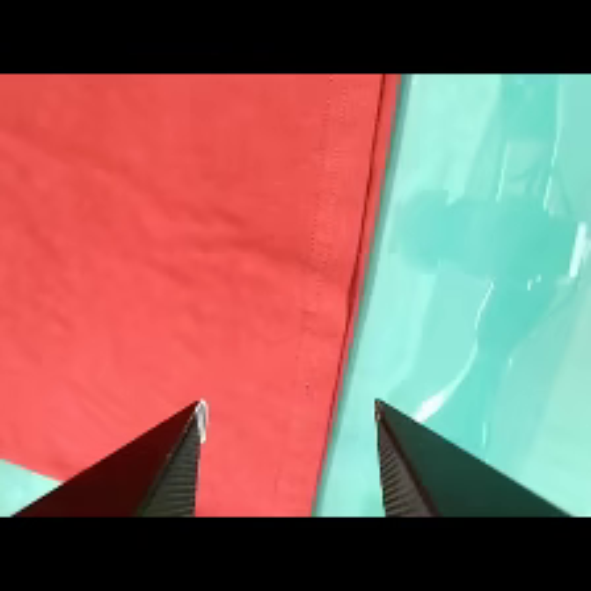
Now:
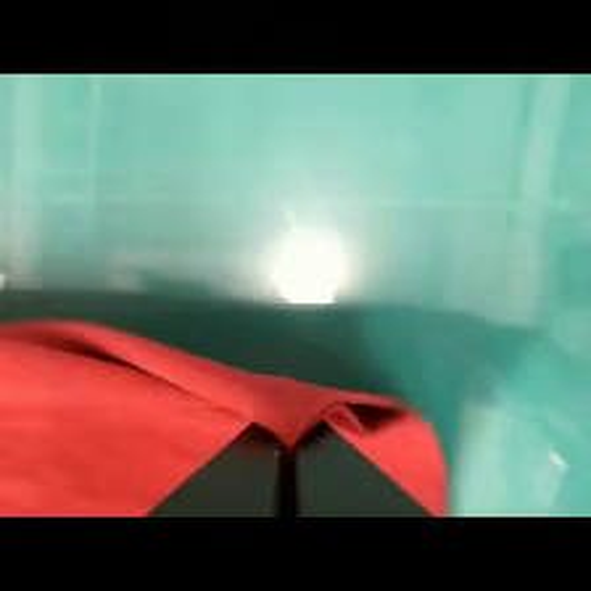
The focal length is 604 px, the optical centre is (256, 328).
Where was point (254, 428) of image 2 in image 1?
on the gripper
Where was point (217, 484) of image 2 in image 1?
on the gripper
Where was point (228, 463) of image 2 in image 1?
on the gripper
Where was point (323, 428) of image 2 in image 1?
on the gripper
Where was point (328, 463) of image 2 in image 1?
on the gripper
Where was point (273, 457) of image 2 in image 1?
on the gripper
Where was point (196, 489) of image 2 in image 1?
on the gripper
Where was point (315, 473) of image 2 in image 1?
on the gripper
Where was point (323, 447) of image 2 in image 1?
on the gripper
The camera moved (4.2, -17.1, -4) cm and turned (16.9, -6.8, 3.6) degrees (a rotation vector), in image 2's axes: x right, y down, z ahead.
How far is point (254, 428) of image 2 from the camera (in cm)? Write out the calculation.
Match in image 1: it moves with the camera, so can't triangulate
Depth ~ 14.8 cm
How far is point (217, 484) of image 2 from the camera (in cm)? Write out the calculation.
Match in image 1: it moves with the camera, so can't triangulate
Depth ~ 11.6 cm
